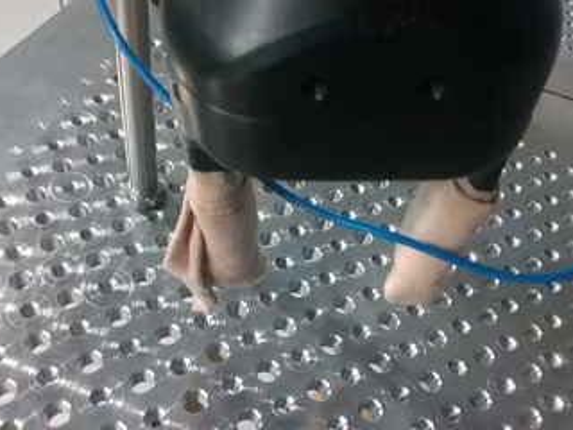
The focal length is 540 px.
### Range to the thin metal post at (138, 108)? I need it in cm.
21 centimeters.

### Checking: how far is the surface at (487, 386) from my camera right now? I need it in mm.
212 millimeters.

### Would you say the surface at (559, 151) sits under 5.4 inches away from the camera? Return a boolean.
False

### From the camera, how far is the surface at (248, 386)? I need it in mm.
197 millimeters.

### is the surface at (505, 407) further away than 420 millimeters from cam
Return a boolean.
False

